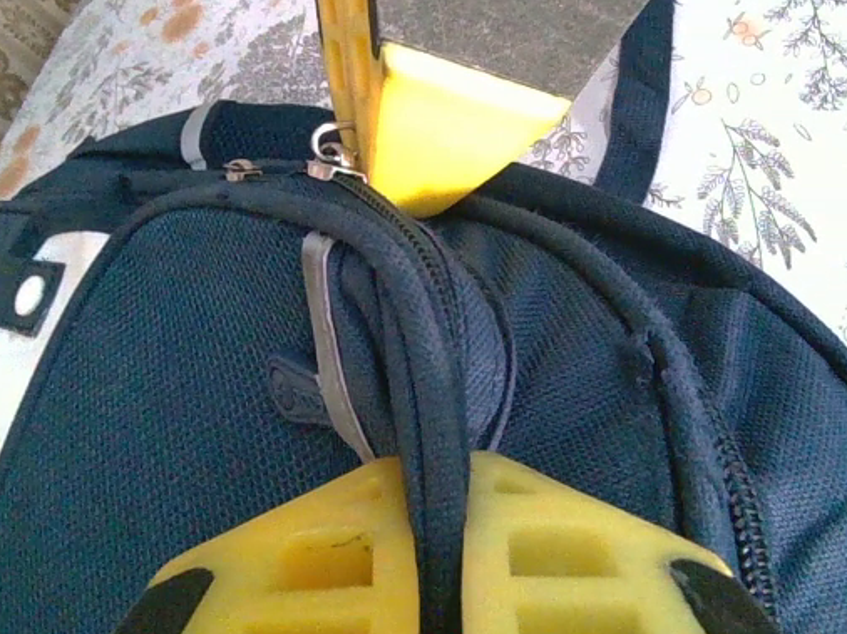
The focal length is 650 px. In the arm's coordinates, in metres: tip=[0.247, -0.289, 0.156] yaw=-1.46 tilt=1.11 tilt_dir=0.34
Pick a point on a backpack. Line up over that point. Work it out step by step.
Backpack: pixel (158, 405)
Spot straight below the gripper: (441, 493)
Offset right in the image ~ -0.071 m
Offset up in the image ~ 0.029 m
Image right, in the arm's axes = (cos(yaw), sin(yaw)) = (cos(-1.46), sin(-1.46)) = (0.111, -0.994)
Image up, in the arm's axes = (-sin(yaw), cos(yaw)) = (0.994, 0.111)
Move = offset right * image right + offset up * image up = -0.071 * (0.111, -0.994) + 0.029 * (0.994, 0.111) = (0.021, 0.074) m
Target = tip + move = (0.247, -0.289) + (0.021, 0.074) = (0.268, -0.215) m
Length of the move = sqrt(0.021**2 + 0.074**2) = 0.077 m
Already lined up (within 0.02 m)? 0.077 >= 0.02, so no
